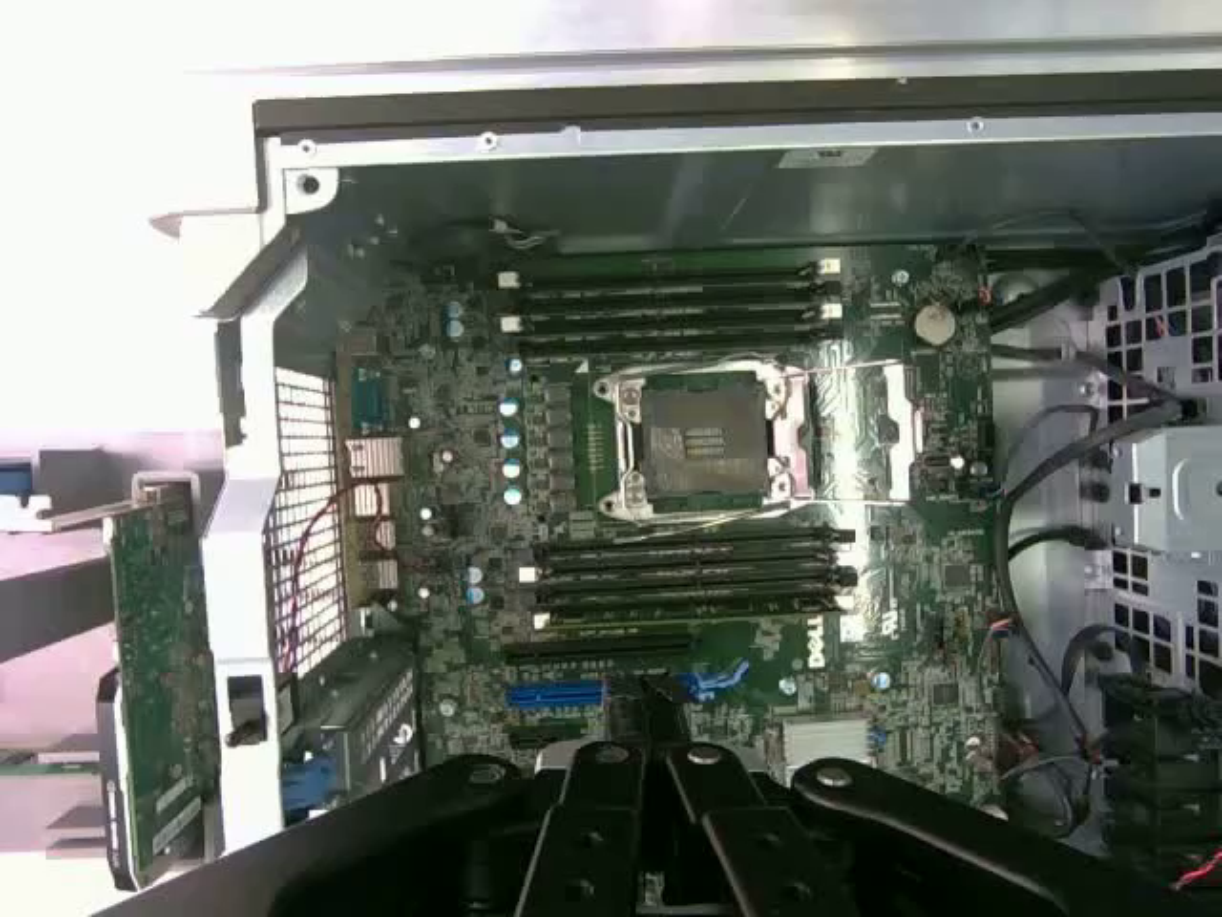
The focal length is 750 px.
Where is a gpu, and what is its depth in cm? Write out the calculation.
Position in the image: (161, 671)
Opposite edges: (154, 489), (177, 859)
Size in the image = √((177 − 154)² + (859 − 489)²) = 371 px
True size ≈ 16.4 cm
Depth = focal length × true size / size in the image = 750 × 16.4 / 371 = 33.2 cm
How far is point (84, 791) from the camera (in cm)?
36.3
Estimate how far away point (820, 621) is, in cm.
36.5
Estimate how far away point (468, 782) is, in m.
0.098
